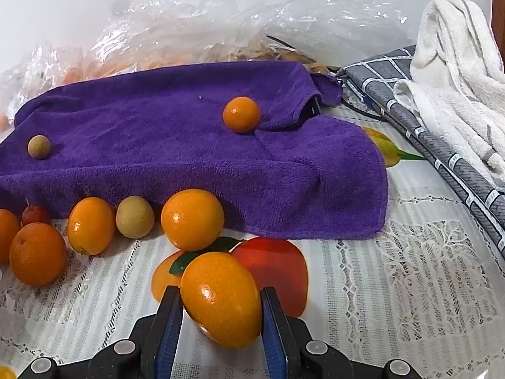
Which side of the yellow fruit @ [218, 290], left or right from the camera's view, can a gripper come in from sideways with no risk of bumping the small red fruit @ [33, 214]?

right

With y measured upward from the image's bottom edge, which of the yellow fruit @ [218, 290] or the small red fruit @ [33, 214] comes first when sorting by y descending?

the small red fruit

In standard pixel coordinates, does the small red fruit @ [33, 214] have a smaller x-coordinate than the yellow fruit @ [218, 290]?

yes

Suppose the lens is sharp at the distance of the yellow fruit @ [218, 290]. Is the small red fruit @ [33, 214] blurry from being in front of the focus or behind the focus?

behind the focus

